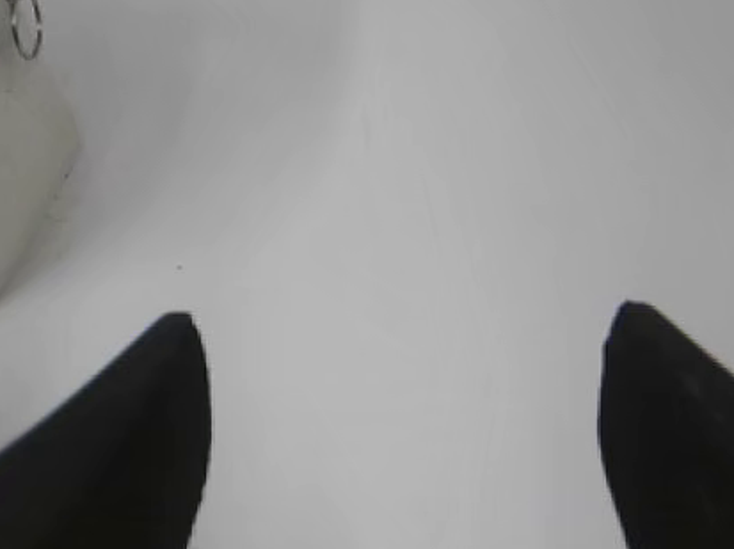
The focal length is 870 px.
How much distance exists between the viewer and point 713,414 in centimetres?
8.9

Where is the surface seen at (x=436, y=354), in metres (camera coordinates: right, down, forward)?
(0.030, 0.034, 0.379)

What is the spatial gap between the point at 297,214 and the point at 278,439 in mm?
112

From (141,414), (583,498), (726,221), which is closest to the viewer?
(141,414)

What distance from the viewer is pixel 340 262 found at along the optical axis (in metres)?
0.41

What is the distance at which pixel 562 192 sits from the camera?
16.56 inches

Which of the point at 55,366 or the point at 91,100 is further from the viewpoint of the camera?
the point at 91,100

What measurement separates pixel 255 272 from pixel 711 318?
206 mm

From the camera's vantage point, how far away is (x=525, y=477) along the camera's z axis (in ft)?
1.15

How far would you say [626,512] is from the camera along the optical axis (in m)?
0.11

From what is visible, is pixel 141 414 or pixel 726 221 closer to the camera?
pixel 141 414

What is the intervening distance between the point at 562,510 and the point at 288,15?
0.31m

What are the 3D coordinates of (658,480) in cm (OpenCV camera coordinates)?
(3.3, 2.3, 10.0)

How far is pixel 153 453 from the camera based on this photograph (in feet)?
0.33

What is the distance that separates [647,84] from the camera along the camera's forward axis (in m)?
0.46

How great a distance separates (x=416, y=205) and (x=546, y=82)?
0.355 ft

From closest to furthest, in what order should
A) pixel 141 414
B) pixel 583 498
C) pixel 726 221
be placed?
pixel 141 414, pixel 583 498, pixel 726 221

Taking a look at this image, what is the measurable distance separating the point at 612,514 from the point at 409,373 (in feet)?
0.32

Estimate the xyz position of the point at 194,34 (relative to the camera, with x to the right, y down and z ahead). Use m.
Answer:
(-0.097, -0.135, 0.488)

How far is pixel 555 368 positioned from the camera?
373mm

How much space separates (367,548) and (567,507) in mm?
78

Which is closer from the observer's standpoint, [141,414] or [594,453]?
[141,414]

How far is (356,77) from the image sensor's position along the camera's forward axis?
0.47 m
